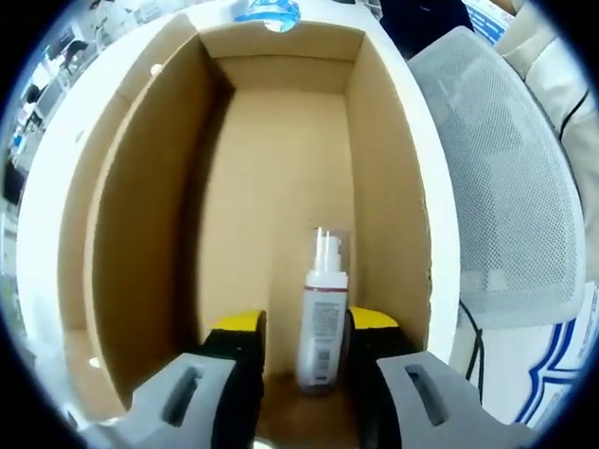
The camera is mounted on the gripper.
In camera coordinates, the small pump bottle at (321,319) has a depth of 9.6 centimetres.
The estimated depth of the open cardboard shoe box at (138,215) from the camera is 9.3 centimetres.
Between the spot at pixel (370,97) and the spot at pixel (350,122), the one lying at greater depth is the spot at pixel (350,122).
